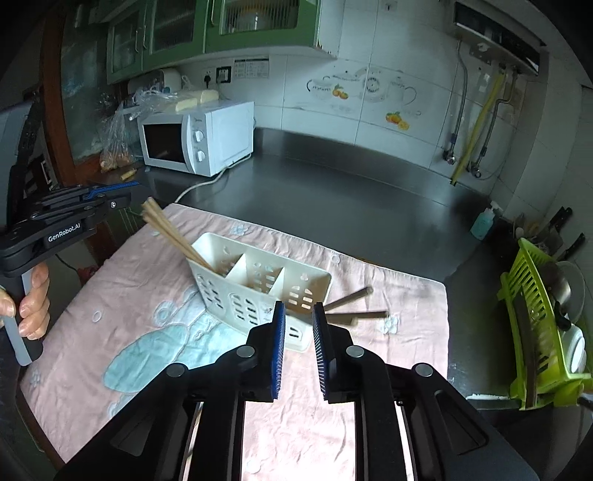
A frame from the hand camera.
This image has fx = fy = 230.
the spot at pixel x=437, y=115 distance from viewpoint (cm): 63.1
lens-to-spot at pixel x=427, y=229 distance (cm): 66.8
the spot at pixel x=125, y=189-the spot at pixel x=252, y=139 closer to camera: spot at pixel x=125, y=189
